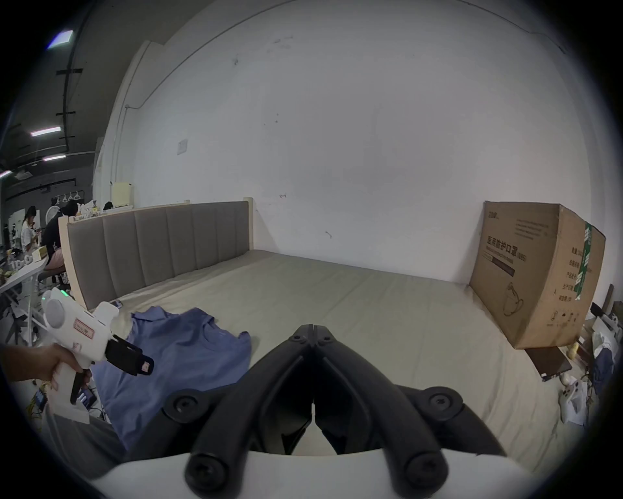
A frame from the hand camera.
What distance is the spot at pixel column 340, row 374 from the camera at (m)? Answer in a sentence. The estimated depth of the spot at pixel column 340, row 374 from the camera is 0.064 m.
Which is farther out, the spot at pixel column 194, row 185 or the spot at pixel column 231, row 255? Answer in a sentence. Comparing the spot at pixel column 231, row 255 and the spot at pixel column 194, row 185, the more distant object is the spot at pixel column 194, row 185.
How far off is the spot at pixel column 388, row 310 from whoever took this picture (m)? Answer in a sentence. The depth of the spot at pixel column 388, row 310 is 0.614 m.
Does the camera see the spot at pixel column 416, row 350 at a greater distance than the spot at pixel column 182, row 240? nope
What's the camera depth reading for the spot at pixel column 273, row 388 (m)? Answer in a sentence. In this image, the depth of the spot at pixel column 273, row 388 is roughly 0.056 m.
